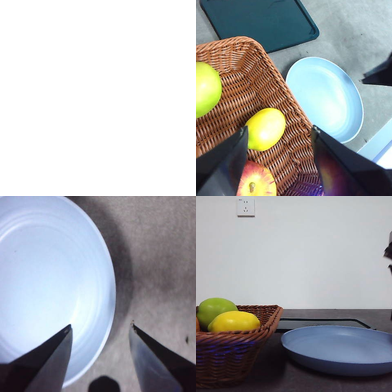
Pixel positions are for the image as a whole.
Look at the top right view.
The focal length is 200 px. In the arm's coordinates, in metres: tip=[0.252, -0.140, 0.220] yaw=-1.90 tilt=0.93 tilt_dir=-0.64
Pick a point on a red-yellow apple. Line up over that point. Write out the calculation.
Red-yellow apple: pixel (256, 183)
Spot straight below the gripper: (227, 172)
Offset right in the picture: about 0.025 m
Offset up in the picture: about -0.021 m
Picture right, in the arm's axes = (cos(yaw), sin(yaw)) = (cos(-1.90), sin(-1.90)) = (-0.323, -0.946)
Picture up, in the arm's axes = (-sin(yaw), cos(yaw)) = (0.946, -0.323)
Move = offset right * picture right + offset up * picture up = 0.025 * (-0.323, -0.946) + (-0.021) * (0.946, -0.323) = (-0.028, -0.017) m
Target = tip + move = (0.252, -0.140) + (-0.028, -0.017) = (0.224, -0.157) m
Distance to move = sqrt((-0.028)^2 + (-0.017)^2) = 0.033 m
Already lined up (within 0.02 m)? 0.033 >= 0.02, so no
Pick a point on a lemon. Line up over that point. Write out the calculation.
Lemon: pixel (265, 129)
Spot straight below the gripper: (227, 172)
Offset right in the picture: about 0.036 m
Offset up in the picture: about 0.050 m
Picture right, in the arm's axes = (cos(yaw), sin(yaw)) = (cos(-1.90), sin(-1.90)) = (-0.323, -0.946)
Picture up, in the arm's axes = (-sin(yaw), cos(yaw)) = (0.946, -0.323)
Move = offset right * picture right + offset up * picture up = 0.036 * (-0.323, -0.946) + 0.050 * (0.946, -0.323) = (0.036, -0.050) m
Target = tip + move = (0.252, -0.140) + (0.036, -0.050) = (0.288, -0.190) m
Distance to move = sqrt(0.036^2 + (-0.050)^2) = 0.062 m
Already lined up (within 0.02 m)? 0.062 >= 0.02, so no
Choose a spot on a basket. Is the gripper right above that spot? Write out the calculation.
Basket: pixel (281, 92)
Spot straight below the gripper: (227, 172)
Offset right in the picture: about 0.067 m
Offset up in the picture: about 0.123 m
Picture right, in the arm's axes = (cos(yaw), sin(yaw)) = (cos(-1.90), sin(-1.90)) = (-0.323, -0.946)
Picture up, in the arm's axes = (-sin(yaw), cos(yaw)) = (0.946, -0.323)
Move = offset right * picture right + offset up * picture up = 0.067 * (-0.323, -0.946) + 0.123 * (0.946, -0.323) = (0.095, -0.103) m
Target = tip + move = (0.252, -0.140) + (0.095, -0.103) = (0.347, -0.243) m
Distance to move = sqrt(0.095^2 + (-0.103)^2) = 0.140 m
Lined up (within 0.02 m)? 0.140 >= 0.02, so no
